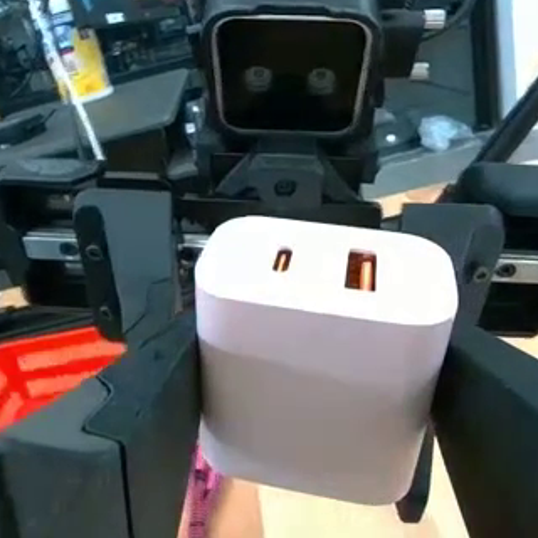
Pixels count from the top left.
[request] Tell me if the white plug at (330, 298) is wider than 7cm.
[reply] no
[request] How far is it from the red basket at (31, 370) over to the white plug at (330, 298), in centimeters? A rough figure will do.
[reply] 44
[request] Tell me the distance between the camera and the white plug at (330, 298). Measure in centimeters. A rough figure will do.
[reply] 8
